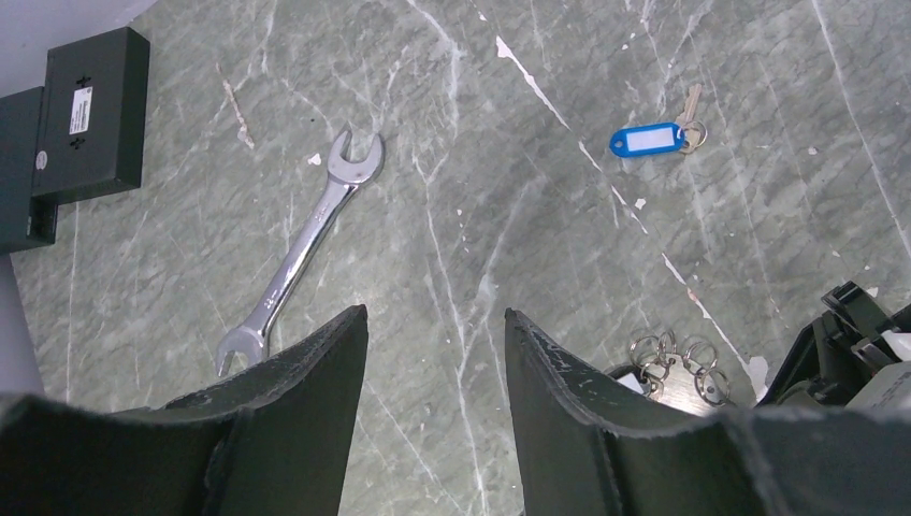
Question: Supposing the image were spun a quarter turn four times, would the wrench at (245, 341) lie to the left or right of the blue-tagged key at (655, 139)?
Answer: left

Question: Using top-left origin pixel coordinates, which of the blue-tagged key at (655, 139) or the wrench at (245, 341) has the maximum vertical coordinate?
Answer: the wrench

Question: Which direction, right or left, is a sideways-moving arm going if it passes over the blue-tagged key at (655, 139) before the wrench at (245, 341)?
Answer: left

